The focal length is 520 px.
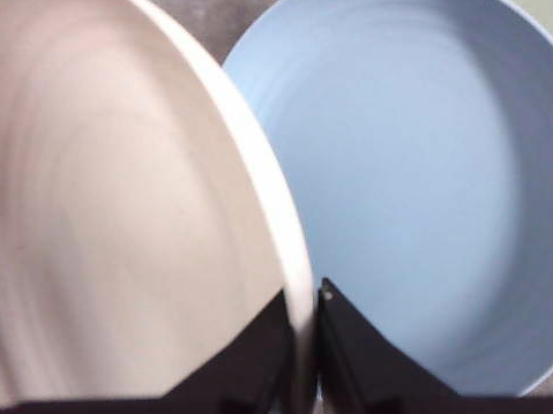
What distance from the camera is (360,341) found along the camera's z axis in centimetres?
9.5

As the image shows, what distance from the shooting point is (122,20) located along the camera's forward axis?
0.494 feet

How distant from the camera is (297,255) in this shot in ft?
0.359

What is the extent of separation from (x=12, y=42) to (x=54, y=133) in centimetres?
3.2

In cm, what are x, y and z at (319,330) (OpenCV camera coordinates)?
(0.9, 2.6, 11.3)

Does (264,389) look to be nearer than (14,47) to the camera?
Yes

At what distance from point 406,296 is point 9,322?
174 mm

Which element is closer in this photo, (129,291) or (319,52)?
(129,291)

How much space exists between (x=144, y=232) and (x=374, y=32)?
0.141 metres

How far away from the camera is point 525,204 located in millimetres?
214

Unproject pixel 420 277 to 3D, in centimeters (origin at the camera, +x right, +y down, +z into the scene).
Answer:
(6.8, 3.3, 24.5)

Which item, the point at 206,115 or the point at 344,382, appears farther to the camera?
the point at 206,115

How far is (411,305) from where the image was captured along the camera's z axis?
0.248 meters

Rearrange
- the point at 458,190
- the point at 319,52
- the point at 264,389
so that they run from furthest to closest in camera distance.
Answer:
the point at 319,52 → the point at 458,190 → the point at 264,389

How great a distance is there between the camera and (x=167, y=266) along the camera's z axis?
0.169 meters

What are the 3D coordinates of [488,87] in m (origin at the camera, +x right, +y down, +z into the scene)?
(0.090, -0.051, 0.218)

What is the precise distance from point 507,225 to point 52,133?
18.4 centimetres

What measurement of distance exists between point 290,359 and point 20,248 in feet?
0.523

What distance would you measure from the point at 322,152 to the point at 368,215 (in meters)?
0.040

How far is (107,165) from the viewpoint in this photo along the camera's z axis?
0.578 feet

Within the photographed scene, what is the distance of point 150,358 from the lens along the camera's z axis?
182 mm

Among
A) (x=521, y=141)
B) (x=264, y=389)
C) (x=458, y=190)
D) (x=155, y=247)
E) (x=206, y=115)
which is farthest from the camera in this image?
(x=458, y=190)

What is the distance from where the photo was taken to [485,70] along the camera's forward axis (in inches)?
8.52
